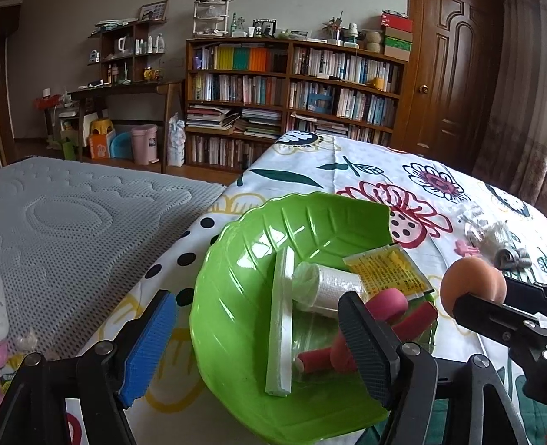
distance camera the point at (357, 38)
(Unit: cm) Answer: It's 151.4 cm away.
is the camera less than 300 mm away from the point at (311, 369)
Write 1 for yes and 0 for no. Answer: 1
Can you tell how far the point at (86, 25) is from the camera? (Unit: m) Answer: Maybe 1.735 m.
